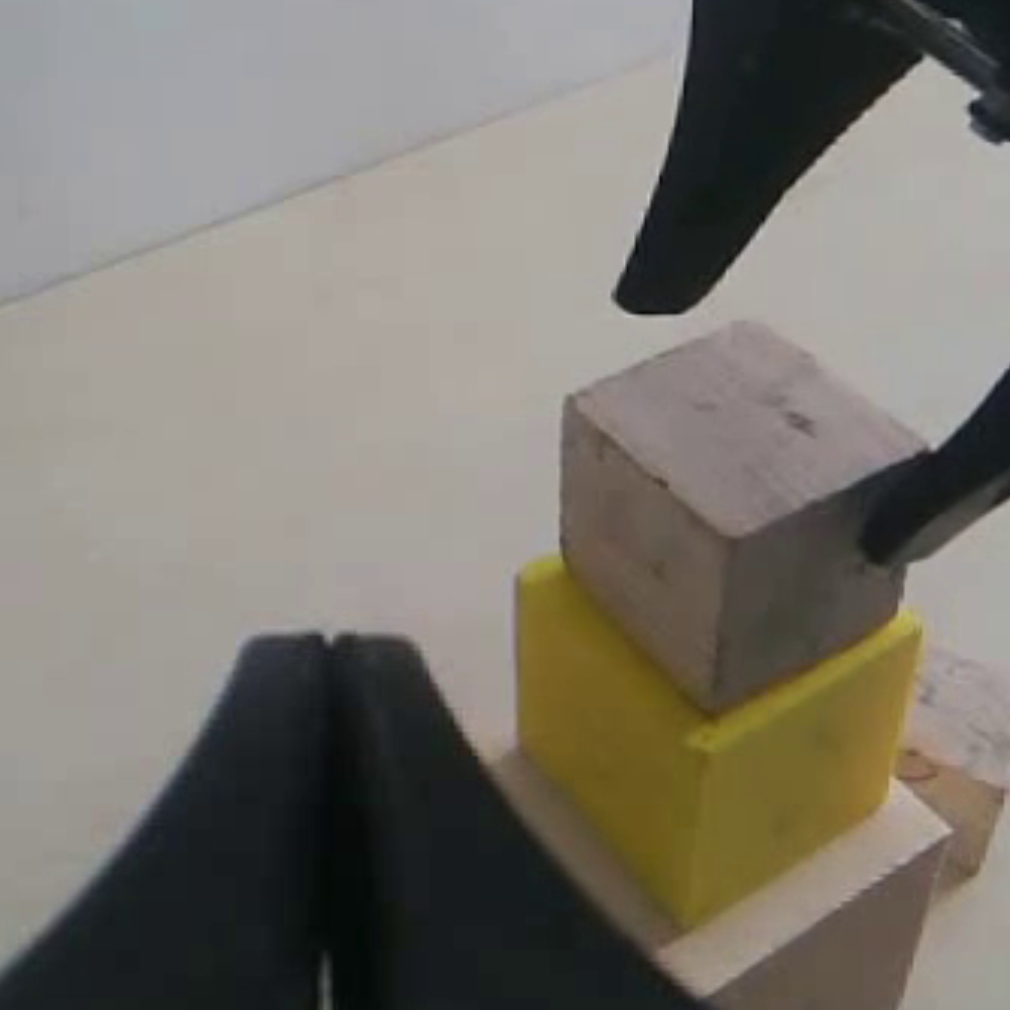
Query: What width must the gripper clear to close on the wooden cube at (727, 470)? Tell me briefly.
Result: Roughly 2.8 inches.
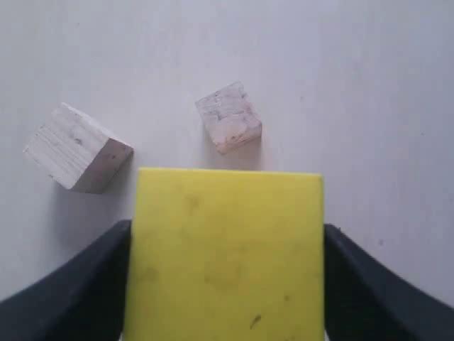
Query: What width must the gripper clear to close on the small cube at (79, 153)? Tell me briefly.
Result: Roughly 2.6 inches.
